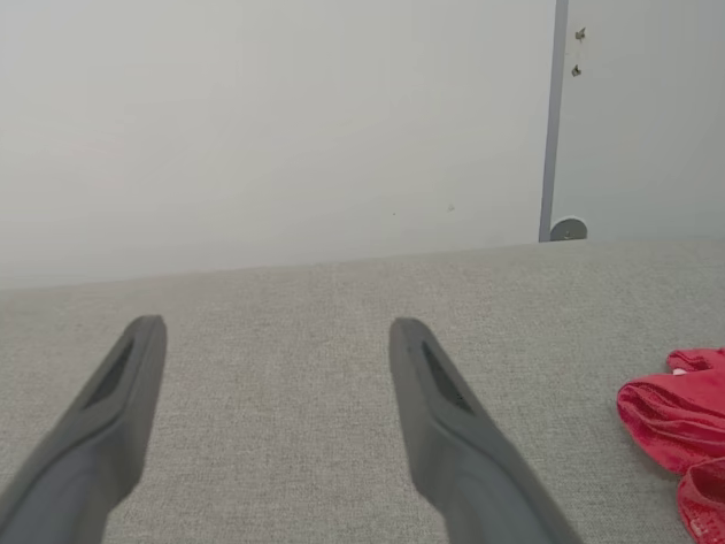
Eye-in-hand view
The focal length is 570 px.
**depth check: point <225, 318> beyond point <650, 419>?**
yes

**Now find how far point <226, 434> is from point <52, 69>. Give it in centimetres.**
~48 cm

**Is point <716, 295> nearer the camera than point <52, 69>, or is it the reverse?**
point <716, 295>

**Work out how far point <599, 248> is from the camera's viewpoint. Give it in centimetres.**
~48 cm

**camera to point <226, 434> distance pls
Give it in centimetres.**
~31 cm

